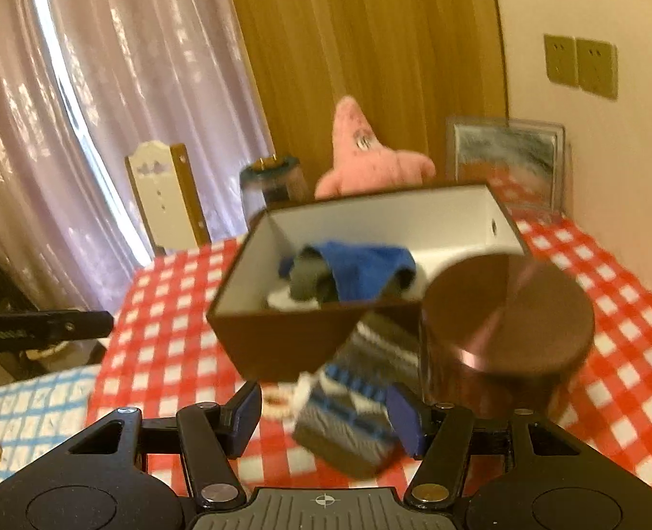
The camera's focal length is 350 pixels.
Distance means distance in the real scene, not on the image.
- est. distance point (582, 185) to point (615, 362): 34.2 cm.
- striped sock position in the image: (354, 394)
- point (233, 425)-to-point (413, 85) depth gap: 53.4 cm.
- brown round tin (x, y): (503, 326)
